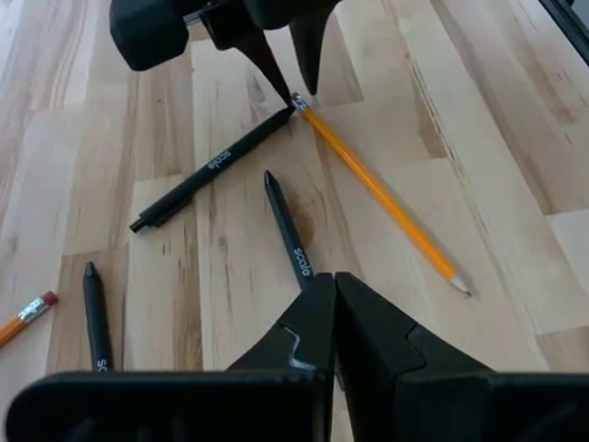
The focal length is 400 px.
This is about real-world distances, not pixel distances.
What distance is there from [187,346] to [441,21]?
1.094 feet

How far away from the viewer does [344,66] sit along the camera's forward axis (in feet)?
1.065

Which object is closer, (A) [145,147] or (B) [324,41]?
(A) [145,147]

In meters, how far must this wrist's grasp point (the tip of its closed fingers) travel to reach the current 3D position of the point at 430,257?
0.144

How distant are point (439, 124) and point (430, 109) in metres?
0.015

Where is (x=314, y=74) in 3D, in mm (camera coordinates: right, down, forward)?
(15, -104, 282)

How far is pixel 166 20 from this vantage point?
0.661 feet

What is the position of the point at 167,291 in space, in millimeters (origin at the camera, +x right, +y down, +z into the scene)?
(-76, 42, 240)

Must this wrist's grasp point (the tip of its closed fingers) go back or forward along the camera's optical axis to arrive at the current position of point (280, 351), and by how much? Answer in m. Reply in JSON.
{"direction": "back", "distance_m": 0.046}

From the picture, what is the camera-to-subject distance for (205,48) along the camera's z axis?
0.347 meters

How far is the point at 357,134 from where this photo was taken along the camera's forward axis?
289mm

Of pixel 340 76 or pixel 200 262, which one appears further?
pixel 340 76

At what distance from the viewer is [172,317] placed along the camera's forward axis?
232 millimetres

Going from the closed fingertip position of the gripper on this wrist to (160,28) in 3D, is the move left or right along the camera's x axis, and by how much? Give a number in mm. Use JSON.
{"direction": "left", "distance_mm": 81}

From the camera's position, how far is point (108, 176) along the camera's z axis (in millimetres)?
285

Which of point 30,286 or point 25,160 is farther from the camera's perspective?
point 25,160

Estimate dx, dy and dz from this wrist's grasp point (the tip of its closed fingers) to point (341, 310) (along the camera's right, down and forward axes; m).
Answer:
(-0.003, -0.001, -0.025)

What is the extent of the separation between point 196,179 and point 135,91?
0.373 feet

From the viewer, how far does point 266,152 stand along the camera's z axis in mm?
286

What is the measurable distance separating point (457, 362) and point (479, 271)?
0.633 ft

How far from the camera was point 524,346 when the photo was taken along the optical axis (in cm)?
21.0

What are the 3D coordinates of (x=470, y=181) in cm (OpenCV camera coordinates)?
(11.8, -2.7, 26.3)

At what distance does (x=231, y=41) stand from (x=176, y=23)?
39mm

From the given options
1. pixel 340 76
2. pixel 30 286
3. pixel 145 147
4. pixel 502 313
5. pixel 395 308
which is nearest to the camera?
pixel 395 308

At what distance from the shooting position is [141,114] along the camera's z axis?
31.2cm

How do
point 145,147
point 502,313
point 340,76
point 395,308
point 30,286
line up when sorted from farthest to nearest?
1. point 340,76
2. point 145,147
3. point 30,286
4. point 502,313
5. point 395,308

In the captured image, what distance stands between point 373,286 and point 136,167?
185mm
